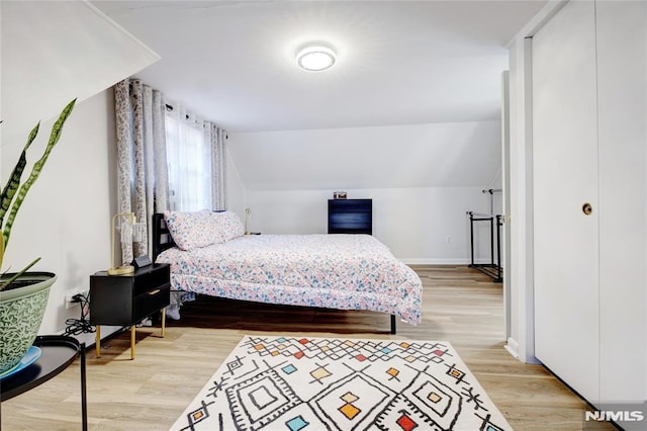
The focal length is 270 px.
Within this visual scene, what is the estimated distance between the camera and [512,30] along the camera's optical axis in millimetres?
1951

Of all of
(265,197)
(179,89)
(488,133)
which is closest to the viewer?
(179,89)

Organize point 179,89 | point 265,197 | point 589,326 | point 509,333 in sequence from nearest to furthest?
point 589,326, point 509,333, point 179,89, point 265,197

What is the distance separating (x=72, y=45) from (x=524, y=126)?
10.0 ft

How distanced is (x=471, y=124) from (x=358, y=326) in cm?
363

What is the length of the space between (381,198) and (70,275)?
4.51m

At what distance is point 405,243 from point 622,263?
3.95 m

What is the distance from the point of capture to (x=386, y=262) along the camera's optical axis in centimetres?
230

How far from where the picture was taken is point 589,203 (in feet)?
4.72

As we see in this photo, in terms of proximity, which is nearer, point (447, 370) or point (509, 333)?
point (447, 370)

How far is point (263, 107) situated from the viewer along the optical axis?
337 centimetres

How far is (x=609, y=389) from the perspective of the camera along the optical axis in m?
1.34

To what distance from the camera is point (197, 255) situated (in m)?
2.53

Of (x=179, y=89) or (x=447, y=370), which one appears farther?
(x=179, y=89)

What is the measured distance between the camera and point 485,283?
3.81m

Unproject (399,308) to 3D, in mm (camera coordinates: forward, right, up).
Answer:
(2201, 624, -756)

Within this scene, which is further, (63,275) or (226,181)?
(226,181)

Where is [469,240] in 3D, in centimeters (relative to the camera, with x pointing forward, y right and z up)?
(507, 275, -47)

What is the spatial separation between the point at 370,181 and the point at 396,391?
3975 mm

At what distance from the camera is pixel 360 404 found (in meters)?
1.49

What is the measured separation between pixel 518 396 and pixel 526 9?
238cm

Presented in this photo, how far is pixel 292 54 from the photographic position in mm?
2188

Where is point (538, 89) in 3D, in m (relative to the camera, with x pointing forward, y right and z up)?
(1.83, 1.46, 0.86)
